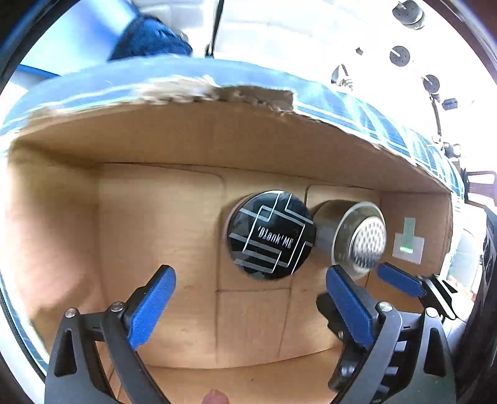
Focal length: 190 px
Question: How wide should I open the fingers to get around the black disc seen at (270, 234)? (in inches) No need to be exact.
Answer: Roughly 3 in

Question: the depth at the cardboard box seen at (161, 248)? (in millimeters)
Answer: Roughly 159 mm

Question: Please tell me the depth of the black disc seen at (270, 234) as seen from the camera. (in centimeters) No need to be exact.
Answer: Roughly 15 cm

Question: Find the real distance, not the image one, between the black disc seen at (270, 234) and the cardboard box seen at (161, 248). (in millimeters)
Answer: Roughly 99 mm

